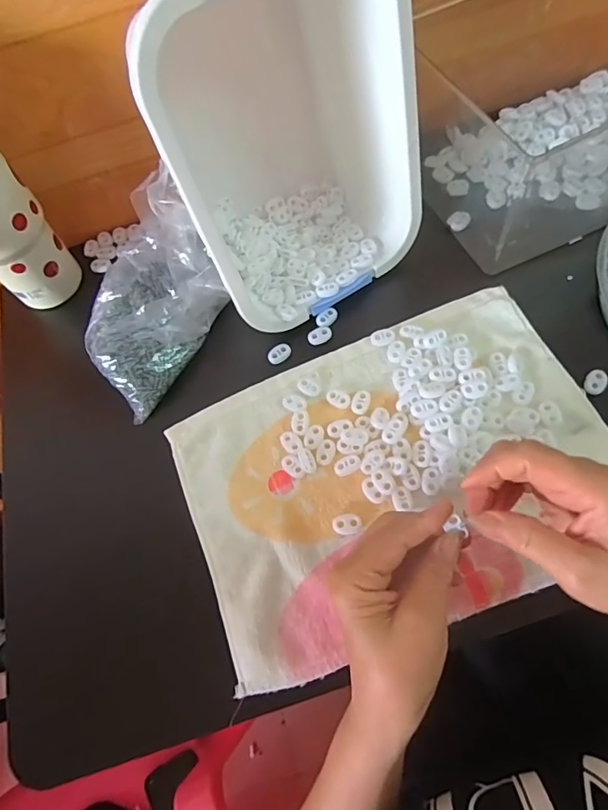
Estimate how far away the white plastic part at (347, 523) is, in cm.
36.3
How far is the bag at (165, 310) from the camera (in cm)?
41.2
